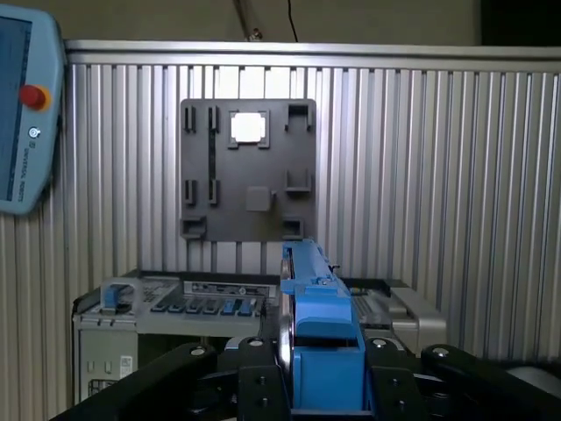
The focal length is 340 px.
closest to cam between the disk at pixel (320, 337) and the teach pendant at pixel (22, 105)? The disk.
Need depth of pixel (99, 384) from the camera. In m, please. 0.385 m.
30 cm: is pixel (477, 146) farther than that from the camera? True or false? True.
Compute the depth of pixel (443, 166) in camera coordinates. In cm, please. 53.0 cm.
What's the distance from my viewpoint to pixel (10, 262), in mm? 550 mm.
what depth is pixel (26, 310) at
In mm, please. 555 mm.
